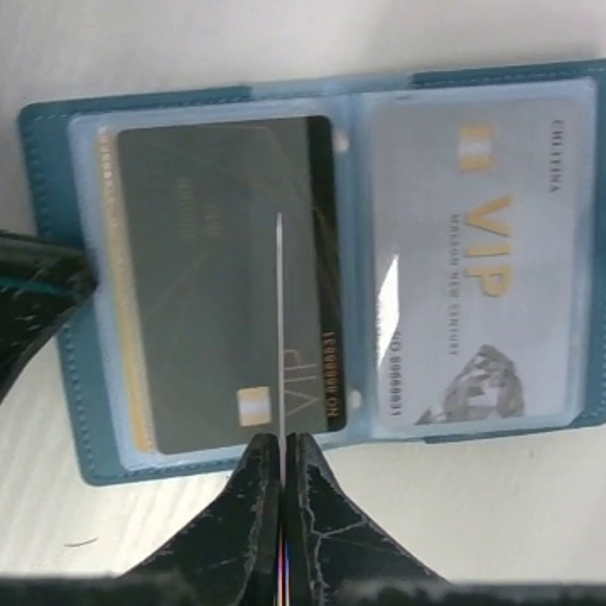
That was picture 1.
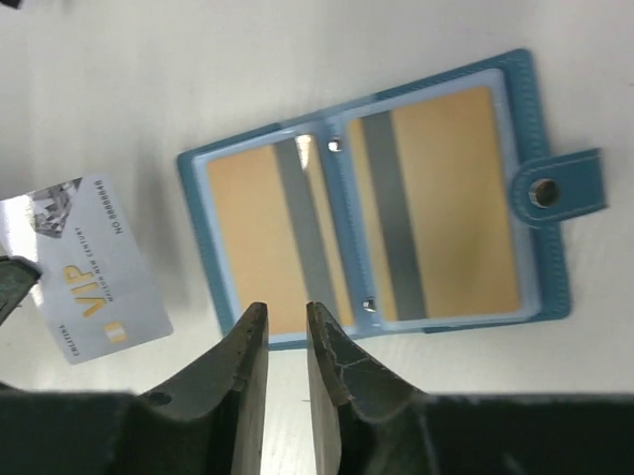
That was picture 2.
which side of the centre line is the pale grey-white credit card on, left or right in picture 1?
Right
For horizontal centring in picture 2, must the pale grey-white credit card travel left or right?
Right
